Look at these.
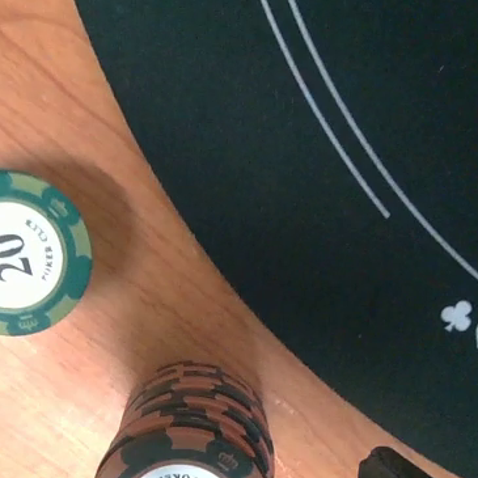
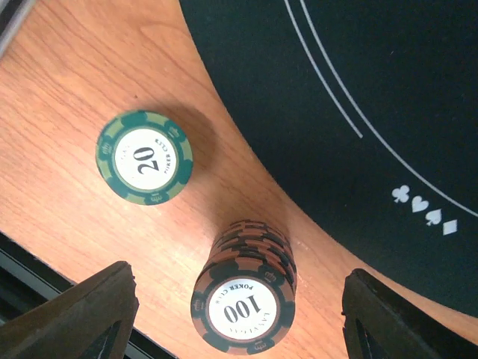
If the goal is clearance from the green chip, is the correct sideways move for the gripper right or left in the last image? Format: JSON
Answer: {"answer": "right"}
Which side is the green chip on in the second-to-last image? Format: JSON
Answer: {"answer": "left"}
